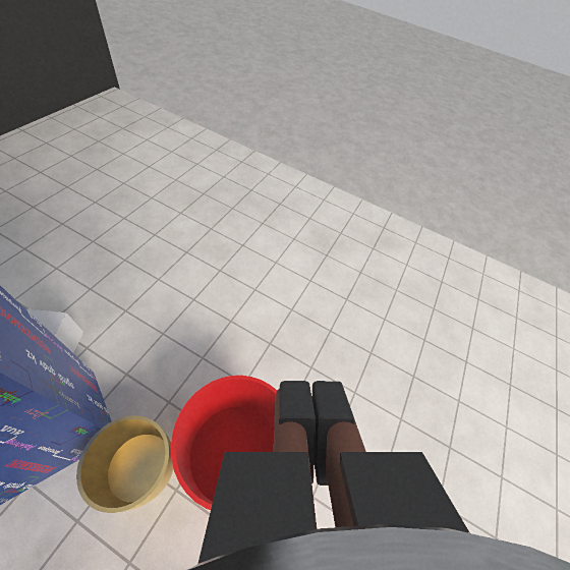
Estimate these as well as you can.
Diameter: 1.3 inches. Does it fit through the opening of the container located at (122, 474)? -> yes
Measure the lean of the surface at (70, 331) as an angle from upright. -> 0°
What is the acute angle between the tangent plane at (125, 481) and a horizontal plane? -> 0°
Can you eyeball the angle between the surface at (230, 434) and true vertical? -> 90°
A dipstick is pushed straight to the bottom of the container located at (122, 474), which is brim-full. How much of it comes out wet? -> 2.0 inches
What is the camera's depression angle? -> 54°
